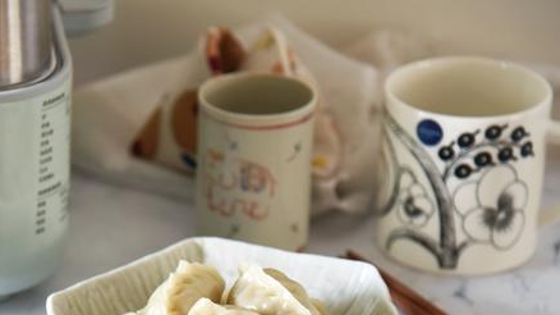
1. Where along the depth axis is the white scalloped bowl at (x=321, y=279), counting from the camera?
It's 107 cm away.
